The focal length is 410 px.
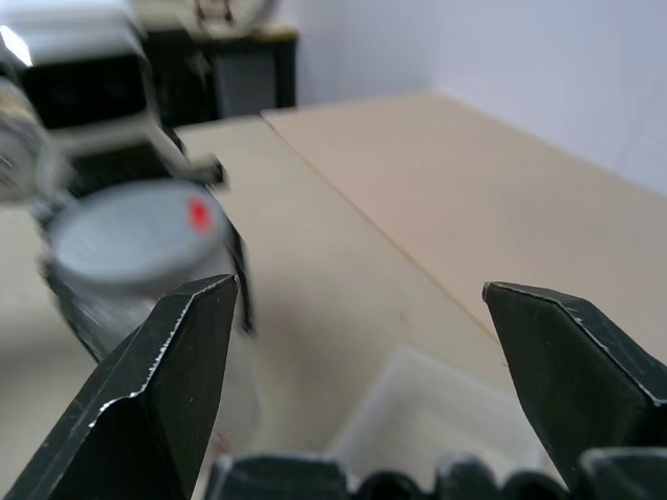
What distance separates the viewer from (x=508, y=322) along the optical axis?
9.2 cm

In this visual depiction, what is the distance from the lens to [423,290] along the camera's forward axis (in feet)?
1.25

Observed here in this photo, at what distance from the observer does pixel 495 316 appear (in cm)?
9.9

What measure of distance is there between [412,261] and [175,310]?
35.8 centimetres

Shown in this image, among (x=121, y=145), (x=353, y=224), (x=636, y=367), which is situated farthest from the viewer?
(x=353, y=224)

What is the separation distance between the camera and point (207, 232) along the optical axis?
0.12m

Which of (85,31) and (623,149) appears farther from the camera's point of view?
(623,149)

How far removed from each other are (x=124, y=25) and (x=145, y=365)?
0.14 meters

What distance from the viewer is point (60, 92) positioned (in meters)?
0.14

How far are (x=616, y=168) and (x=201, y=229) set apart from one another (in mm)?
654

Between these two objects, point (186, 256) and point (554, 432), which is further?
point (186, 256)

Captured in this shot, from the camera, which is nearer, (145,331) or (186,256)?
(145,331)

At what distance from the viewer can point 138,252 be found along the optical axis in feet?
0.36

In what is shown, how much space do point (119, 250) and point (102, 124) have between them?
3.05 inches

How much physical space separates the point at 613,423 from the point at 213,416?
7.1 centimetres

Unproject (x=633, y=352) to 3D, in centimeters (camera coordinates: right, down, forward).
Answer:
(4.7, 1.6, 6.3)

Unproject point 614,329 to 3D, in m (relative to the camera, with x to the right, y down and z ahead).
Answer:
(0.047, 0.013, 0.068)

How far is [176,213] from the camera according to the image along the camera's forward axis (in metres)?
0.13

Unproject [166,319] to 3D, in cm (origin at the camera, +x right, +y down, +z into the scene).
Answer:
(-2.8, 1.2, 7.0)

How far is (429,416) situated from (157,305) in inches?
9.93

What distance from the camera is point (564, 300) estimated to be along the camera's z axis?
76 millimetres

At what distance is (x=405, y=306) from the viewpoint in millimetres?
365

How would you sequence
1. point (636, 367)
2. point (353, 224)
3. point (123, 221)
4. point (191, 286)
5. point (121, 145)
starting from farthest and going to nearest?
point (353, 224) → point (121, 145) → point (123, 221) → point (191, 286) → point (636, 367)
